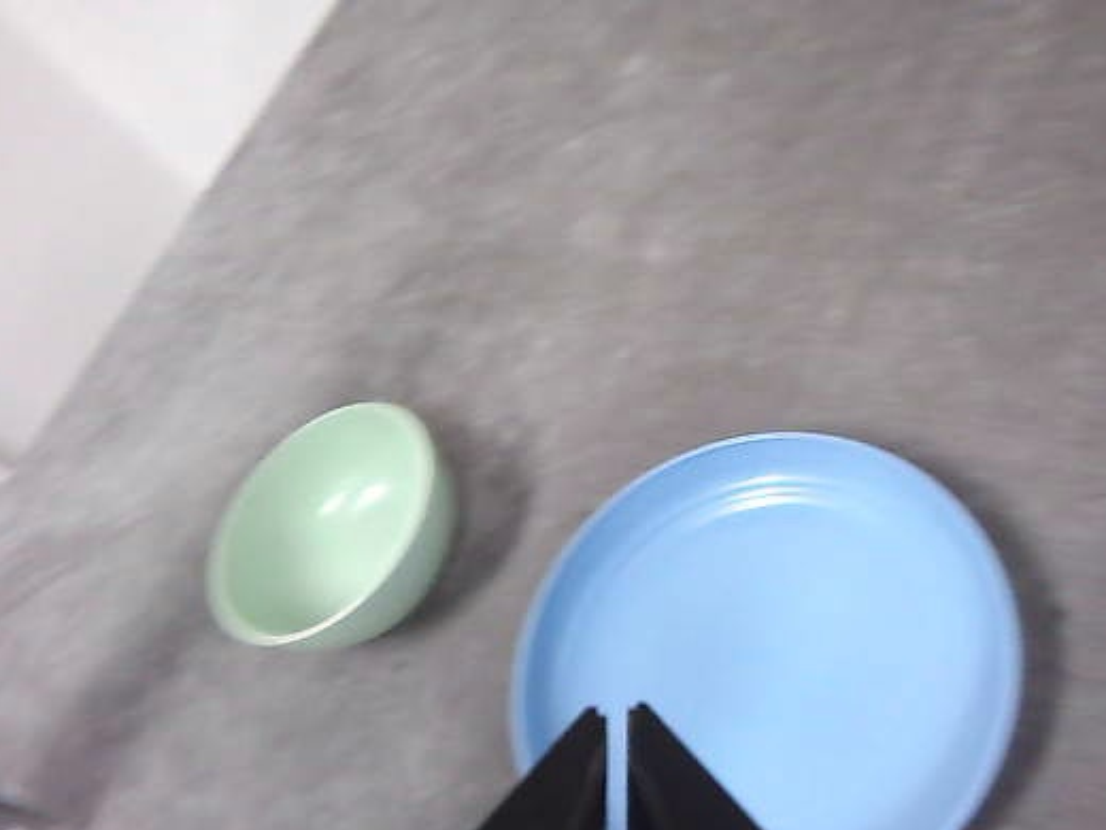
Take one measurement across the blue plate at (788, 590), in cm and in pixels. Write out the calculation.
Real size ≈ 19.1 cm
Edge pixels: (516, 665), (1020, 674)
Size in pixels = √((1020 − 516)² + (674 − 665)²) = 504 px
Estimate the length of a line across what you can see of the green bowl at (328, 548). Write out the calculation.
Real size ≈ 13.3 cm
Edge pixels: (235, 636), (430, 441)
Size in pixels = √((430 − 235)² + (636 − 441)²) = 276 px
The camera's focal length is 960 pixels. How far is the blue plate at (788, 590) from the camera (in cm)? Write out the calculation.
Depth = focal length × real size ÷ size in pixels = 960 × 19.1 ÷ 504 = 36.4 cm
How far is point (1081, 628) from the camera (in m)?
0.34
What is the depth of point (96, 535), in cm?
65.5
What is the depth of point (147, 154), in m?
1.18
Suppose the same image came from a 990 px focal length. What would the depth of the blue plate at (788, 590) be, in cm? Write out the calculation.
Depth = focal length × real size ÷ size in pixels = 990 × 19.1 ÷ 504 = 37.5 cm
